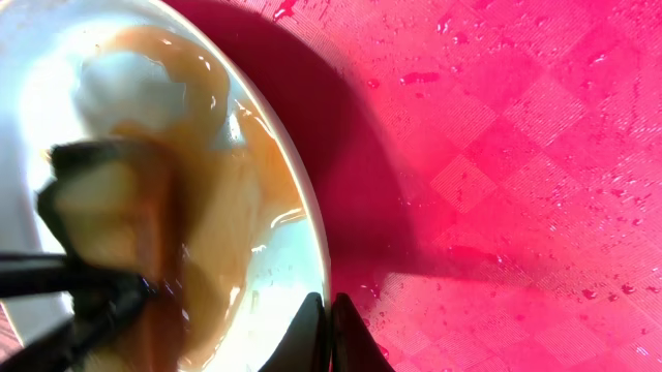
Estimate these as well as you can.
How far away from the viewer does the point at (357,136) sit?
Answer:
10.0 cm
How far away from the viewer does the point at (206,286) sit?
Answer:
12.7 cm
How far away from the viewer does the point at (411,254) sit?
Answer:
10.4 cm
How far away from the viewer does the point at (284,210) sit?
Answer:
11.1 cm
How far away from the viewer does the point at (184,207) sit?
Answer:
12.4 cm
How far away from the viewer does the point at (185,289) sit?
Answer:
12.9 cm
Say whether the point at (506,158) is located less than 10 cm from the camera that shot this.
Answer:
Yep
